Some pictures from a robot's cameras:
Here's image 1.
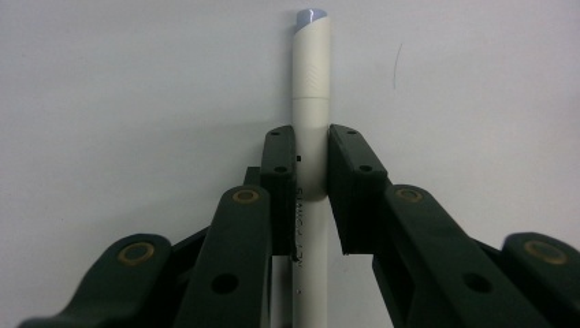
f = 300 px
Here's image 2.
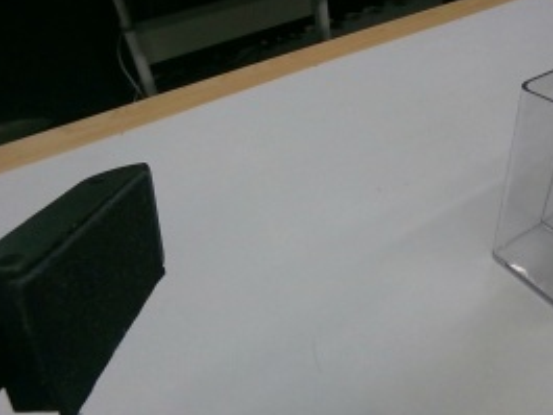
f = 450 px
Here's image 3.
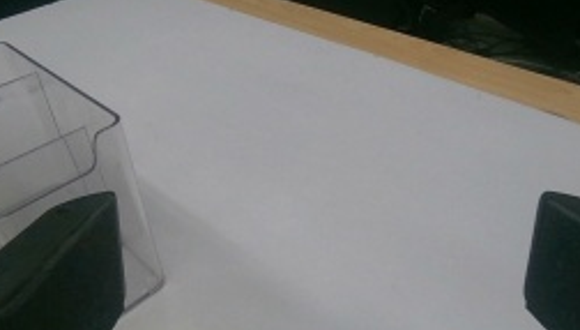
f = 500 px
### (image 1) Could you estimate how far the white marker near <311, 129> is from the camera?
9.5 centimetres

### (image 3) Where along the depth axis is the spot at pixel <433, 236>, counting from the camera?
28.5 centimetres

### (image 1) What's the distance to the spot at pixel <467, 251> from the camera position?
5.7 centimetres

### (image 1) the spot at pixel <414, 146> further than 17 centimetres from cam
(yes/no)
no

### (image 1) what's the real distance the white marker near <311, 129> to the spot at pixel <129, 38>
6.7 centimetres

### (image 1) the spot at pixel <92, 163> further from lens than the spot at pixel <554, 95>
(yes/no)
no

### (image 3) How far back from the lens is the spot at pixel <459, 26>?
223.9 centimetres

